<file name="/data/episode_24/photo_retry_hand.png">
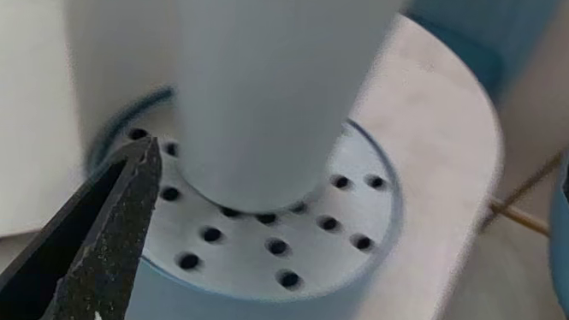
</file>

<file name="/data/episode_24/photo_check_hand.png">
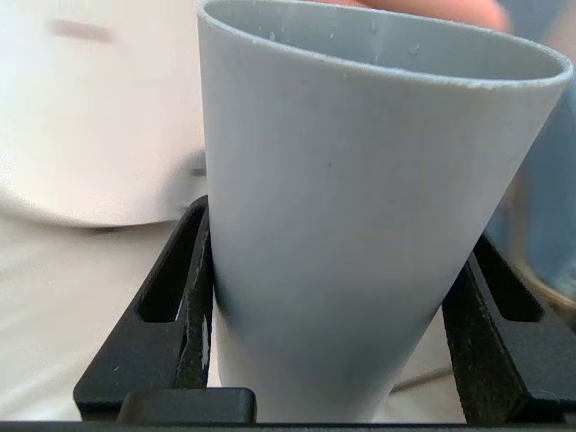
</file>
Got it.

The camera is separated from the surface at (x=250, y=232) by seven centimetres.
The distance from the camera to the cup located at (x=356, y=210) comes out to six centimetres.
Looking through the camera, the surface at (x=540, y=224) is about sixty-seven centimetres away.
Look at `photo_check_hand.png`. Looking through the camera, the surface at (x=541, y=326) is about eight centimetres away.
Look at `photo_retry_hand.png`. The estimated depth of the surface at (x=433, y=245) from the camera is twenty-eight centimetres.
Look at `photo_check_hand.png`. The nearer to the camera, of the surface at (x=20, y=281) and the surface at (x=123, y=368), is the surface at (x=123, y=368).
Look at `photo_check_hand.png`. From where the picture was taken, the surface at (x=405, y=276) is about seven centimetres away.
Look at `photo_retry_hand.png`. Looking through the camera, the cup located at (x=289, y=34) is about fifteen centimetres away.
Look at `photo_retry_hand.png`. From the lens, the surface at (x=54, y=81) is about nineteen centimetres away.
